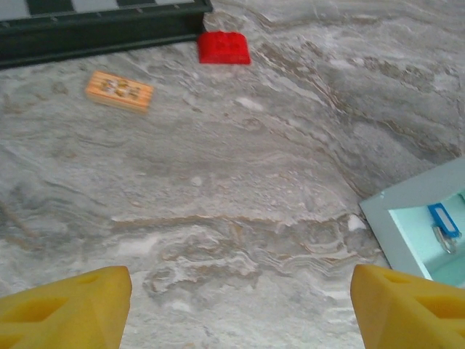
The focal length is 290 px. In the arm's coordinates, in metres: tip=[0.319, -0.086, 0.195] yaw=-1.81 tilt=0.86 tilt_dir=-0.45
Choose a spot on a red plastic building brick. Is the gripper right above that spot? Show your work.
Red plastic building brick: pixel (220, 47)
Spot straight below the gripper: (194, 287)
Offset right in the picture ~ 0.013 m
Offset up in the picture ~ 0.258 m
Picture right, in the arm's axes = (cos(yaw), sin(yaw)) = (cos(-1.81), sin(-1.81)) = (-0.237, -0.972)
Picture up, in the arm's axes = (-sin(yaw), cos(yaw)) = (0.972, -0.237)
Move = offset right * picture right + offset up * picture up = 0.013 * (-0.237, -0.972) + 0.258 * (0.972, -0.237) = (0.248, -0.074) m
New position = tip + move = (0.319, -0.086) + (0.248, -0.074) = (0.567, -0.160) m
Distance to move = sqrt(0.248**2 + (-0.074)**2) = 0.259 m
Lined up (within 0.02 m)? 0.259 >= 0.02, so no
